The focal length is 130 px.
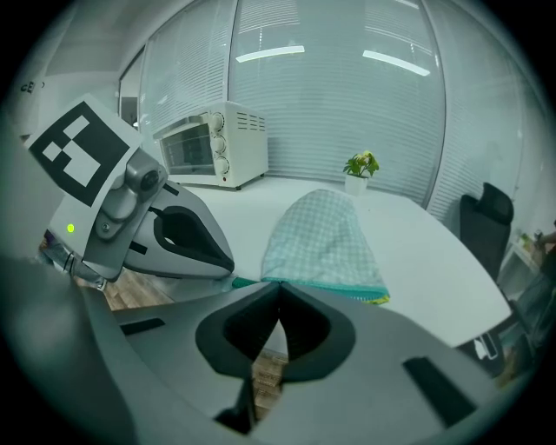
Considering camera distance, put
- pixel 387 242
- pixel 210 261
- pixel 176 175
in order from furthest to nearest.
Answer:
pixel 176 175, pixel 387 242, pixel 210 261

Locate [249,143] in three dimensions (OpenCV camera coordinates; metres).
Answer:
(-0.099, -0.261, 0.400)

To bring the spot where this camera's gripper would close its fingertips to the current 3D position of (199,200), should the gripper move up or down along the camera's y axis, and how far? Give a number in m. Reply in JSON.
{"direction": "up", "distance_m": 0.077}

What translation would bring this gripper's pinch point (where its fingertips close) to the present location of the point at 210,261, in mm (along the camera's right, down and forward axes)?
(-61, -13, 13)

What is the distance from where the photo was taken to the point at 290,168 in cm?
57.6

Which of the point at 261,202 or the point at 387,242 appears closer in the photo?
the point at 387,242

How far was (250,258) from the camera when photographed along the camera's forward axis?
0.581 feet

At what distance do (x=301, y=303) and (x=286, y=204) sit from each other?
27.5 centimetres

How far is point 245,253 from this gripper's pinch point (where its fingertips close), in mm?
89

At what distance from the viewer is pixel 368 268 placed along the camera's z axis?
143 mm

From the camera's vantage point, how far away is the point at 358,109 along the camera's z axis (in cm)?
37.9

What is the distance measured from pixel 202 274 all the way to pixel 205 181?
399 mm

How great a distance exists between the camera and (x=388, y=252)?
0.180 m

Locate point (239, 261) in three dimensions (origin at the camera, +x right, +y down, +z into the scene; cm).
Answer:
(-5.5, 5.5, 17.2)

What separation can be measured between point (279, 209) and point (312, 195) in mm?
115

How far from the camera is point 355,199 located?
0.383 m

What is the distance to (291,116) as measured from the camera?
18.43 inches

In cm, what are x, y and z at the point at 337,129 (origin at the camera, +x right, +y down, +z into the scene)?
(23.7, -37.2, 44.6)

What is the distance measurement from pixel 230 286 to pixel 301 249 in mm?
103

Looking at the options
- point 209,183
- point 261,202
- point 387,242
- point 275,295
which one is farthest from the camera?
point 209,183

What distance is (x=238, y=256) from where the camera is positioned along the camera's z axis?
0.587ft

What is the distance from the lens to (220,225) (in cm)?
24.8

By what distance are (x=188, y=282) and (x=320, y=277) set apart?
0.155 metres

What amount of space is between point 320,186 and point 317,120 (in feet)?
0.921

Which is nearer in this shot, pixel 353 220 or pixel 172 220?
pixel 172 220

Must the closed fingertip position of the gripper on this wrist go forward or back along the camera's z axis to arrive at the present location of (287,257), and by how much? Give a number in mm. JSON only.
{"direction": "forward", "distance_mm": 53}
